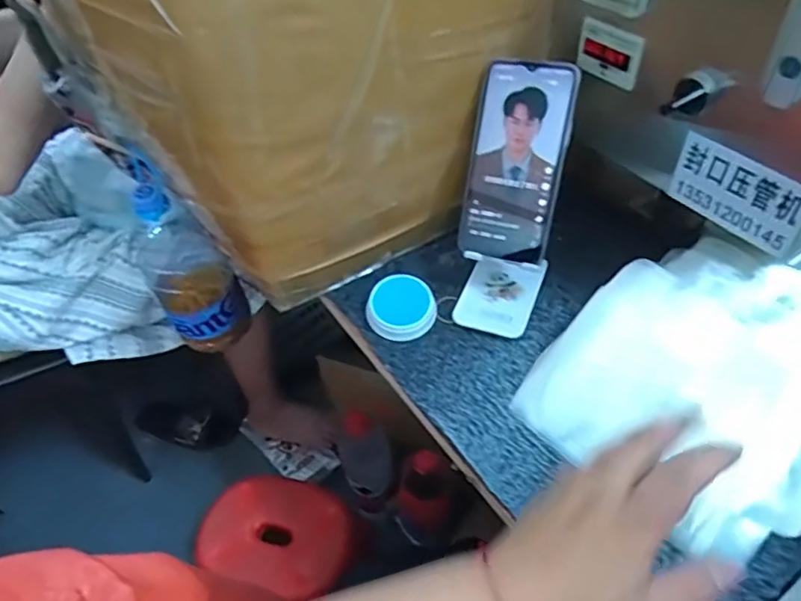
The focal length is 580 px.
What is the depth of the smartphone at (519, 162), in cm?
49.3
